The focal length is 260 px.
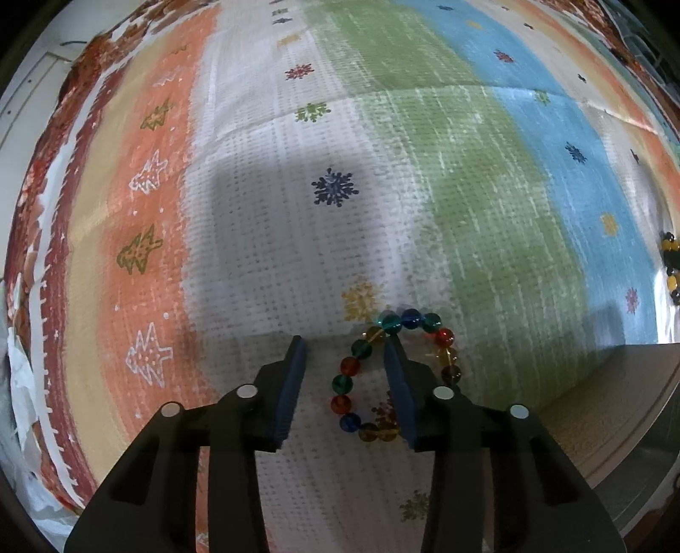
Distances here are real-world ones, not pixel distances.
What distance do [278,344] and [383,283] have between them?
2.29 inches

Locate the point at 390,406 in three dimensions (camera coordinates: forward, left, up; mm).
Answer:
(113, -22, -59)

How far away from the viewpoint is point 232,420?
63mm

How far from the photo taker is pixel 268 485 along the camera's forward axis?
10.4 cm

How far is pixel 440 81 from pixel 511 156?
77 mm

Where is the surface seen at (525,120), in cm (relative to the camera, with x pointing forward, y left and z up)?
(13.2, -13.5, 12.0)

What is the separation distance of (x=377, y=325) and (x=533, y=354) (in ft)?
0.296

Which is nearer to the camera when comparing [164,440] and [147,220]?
[164,440]

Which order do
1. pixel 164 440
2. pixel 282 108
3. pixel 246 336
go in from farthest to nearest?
pixel 282 108
pixel 246 336
pixel 164 440

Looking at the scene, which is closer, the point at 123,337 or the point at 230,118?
the point at 123,337

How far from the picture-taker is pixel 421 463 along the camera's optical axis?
0.343 ft

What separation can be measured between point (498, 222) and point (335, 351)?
0.360ft

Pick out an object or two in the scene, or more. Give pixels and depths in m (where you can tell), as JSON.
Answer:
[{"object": "striped cloth", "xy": [331, 128], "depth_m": 0.138}, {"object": "pale lid", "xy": [616, 404]}]

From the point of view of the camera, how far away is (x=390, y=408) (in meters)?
0.113

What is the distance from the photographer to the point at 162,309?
0.125 m

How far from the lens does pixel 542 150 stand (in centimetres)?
12.7

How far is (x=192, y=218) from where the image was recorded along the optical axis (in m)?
0.134

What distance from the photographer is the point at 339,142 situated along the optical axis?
0.136 meters
